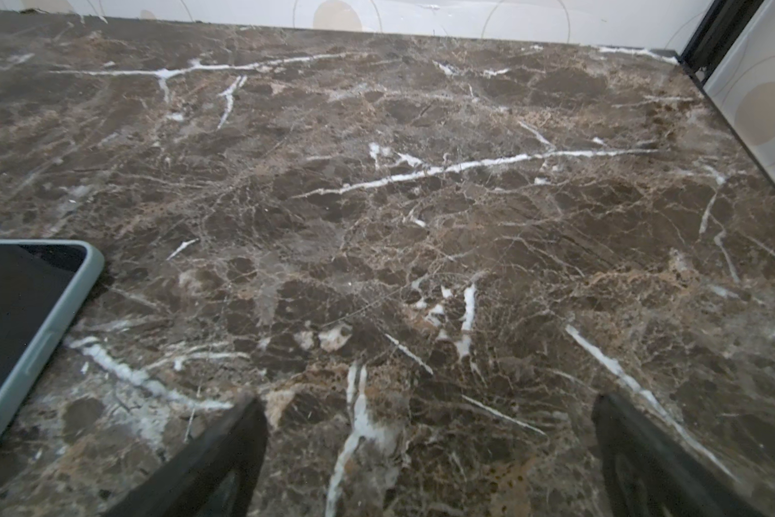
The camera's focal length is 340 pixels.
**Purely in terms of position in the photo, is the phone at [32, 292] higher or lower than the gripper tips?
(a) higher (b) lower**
(a) higher

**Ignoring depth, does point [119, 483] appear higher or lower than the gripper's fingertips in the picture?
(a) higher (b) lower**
(b) lower

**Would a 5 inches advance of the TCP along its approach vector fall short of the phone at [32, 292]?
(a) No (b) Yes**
(a) No

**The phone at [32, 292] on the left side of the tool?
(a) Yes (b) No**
(a) Yes

